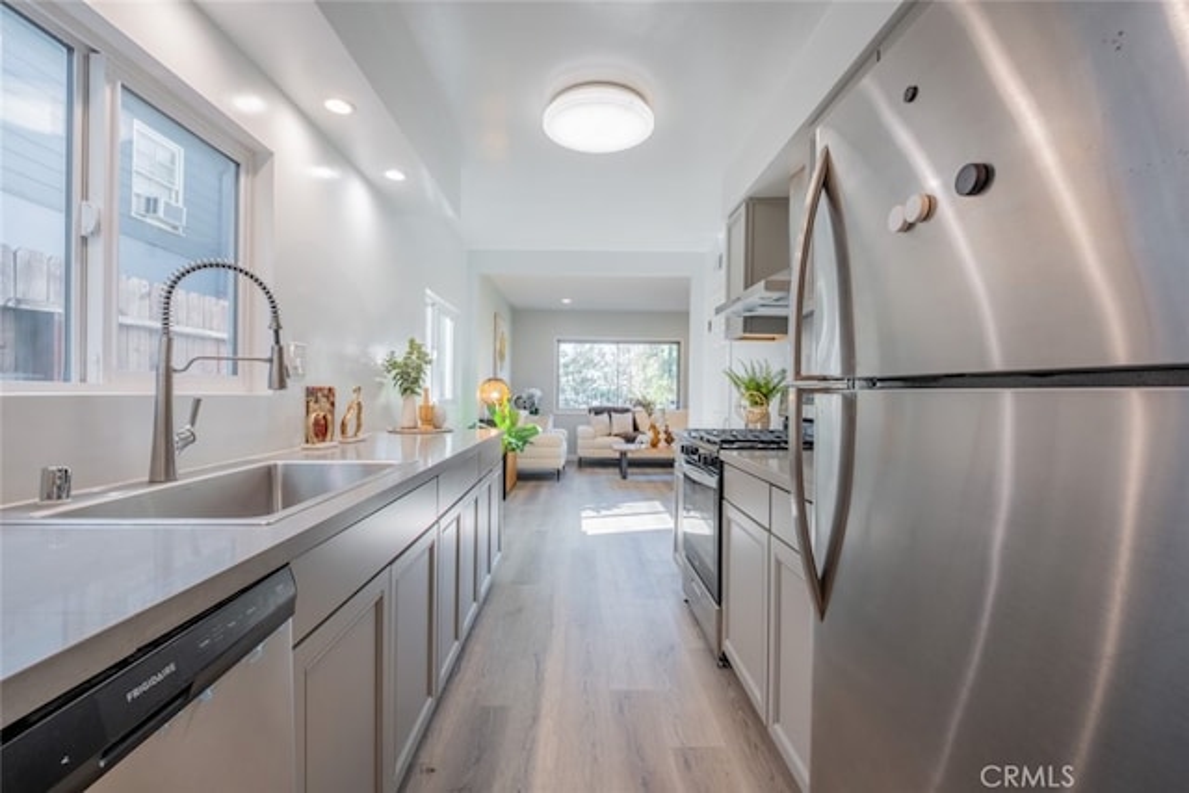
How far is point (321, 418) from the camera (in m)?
2.072
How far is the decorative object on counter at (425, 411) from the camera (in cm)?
290.0
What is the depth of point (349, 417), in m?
2.346
